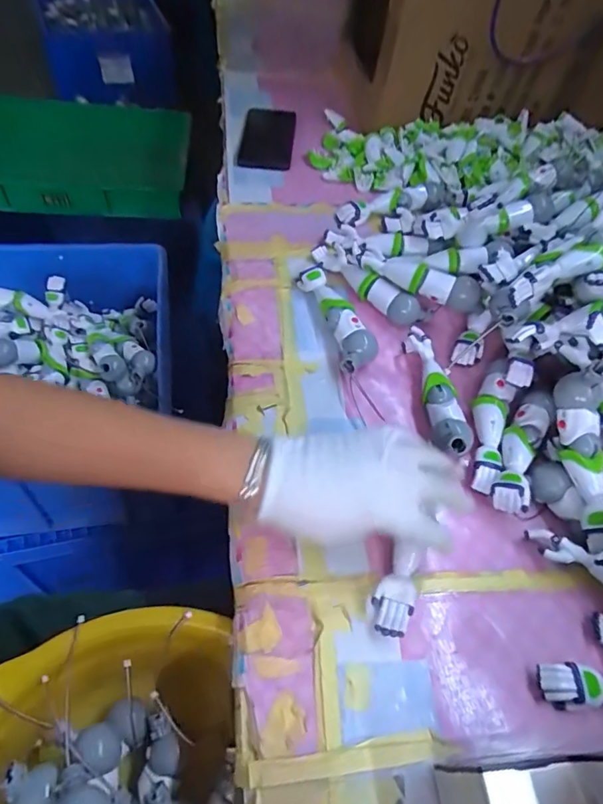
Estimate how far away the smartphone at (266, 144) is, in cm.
75.0
